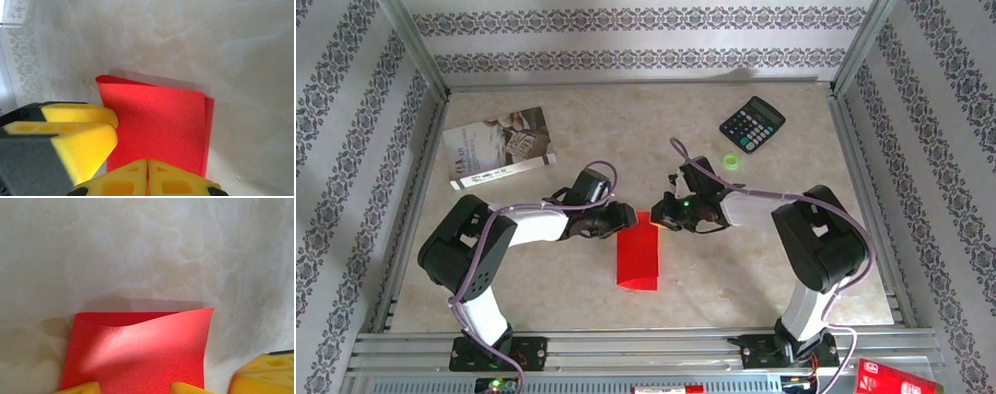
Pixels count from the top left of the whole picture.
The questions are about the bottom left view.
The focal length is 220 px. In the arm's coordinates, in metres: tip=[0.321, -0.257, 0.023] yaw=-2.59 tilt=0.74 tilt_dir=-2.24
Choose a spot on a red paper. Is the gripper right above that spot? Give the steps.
Red paper: at (140, 355)
Going straight down, the gripper lands at: (119, 383)
Gap right in the picture: about 0.012 m
Gap up in the picture: about 0.010 m
Picture right, in the arm's axes = (cos(yaw), sin(yaw)) = (cos(-2.59), sin(-2.59)) = (-0.852, -0.524)
Picture up, in the arm's axes = (-sin(yaw), cos(yaw)) = (0.524, -0.852)
Move = gap right * picture right + gap up * picture up = 0.012 * (-0.852, -0.524) + 0.010 * (0.524, -0.852) = (-0.005, -0.015) m
New position = tip + move = (0.321, -0.257) + (-0.005, -0.015) = (0.316, -0.272) m
Length of the move = sqrt((-0.005)^2 + (-0.015)^2) = 0.016 m
Lined up (within 0.02 m)? 0.016 < 0.02, so yes
